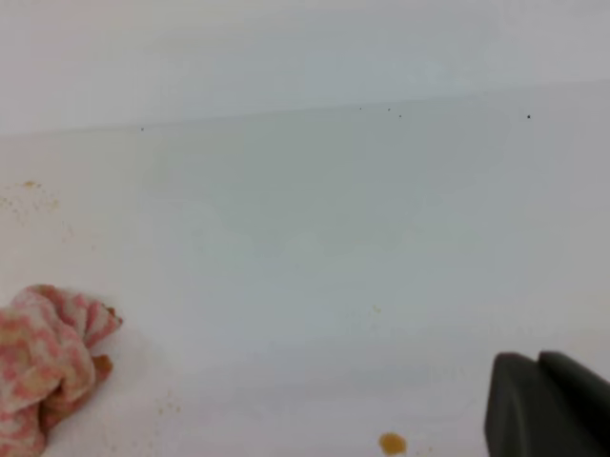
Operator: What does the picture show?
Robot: A pale surface with brown spots and specks, a crumpled pink and reddish cloth at the left, and a dark gripper part at the lower right.
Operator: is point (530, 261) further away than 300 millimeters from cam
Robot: yes
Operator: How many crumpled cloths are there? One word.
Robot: One
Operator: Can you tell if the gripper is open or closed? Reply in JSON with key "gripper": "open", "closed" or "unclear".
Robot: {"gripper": "unclear"}
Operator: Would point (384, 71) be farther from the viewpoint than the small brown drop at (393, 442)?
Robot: yes
